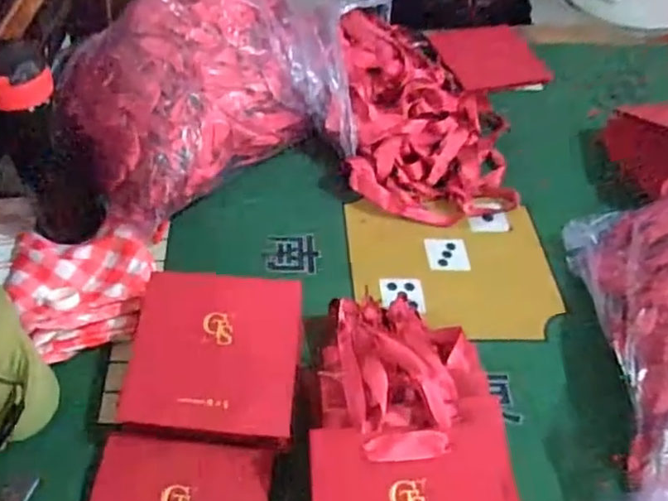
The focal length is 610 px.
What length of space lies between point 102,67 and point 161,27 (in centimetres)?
8.1

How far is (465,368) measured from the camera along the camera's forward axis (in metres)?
0.527

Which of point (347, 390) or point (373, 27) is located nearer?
point (347, 390)

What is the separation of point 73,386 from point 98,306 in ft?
0.250

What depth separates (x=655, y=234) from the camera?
62.5 cm

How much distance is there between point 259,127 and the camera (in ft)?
2.267

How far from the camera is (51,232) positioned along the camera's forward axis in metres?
0.623

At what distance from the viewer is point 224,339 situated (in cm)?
51.5

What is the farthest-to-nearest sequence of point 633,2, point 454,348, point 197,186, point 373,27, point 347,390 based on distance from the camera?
1. point 633,2
2. point 373,27
3. point 197,186
4. point 454,348
5. point 347,390

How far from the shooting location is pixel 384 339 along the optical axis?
521 millimetres

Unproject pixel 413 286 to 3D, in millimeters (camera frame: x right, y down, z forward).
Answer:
(81, 38, 657)

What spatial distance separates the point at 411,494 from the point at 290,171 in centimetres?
43.4

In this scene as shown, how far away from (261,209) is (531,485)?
430 mm

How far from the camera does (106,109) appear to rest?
599 mm

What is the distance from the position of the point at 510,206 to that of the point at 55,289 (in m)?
0.514

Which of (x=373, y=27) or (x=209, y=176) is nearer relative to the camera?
(x=209, y=176)

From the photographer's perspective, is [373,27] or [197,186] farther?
[373,27]

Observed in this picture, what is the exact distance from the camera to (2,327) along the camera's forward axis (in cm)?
42.6

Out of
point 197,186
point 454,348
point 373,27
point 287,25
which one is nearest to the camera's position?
point 454,348

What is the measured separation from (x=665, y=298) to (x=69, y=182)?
0.571 metres

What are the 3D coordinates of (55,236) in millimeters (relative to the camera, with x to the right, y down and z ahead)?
(-300, -15, 625)

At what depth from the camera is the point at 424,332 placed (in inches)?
21.41

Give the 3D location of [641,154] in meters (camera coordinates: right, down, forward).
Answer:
(0.346, -0.110, 0.740)
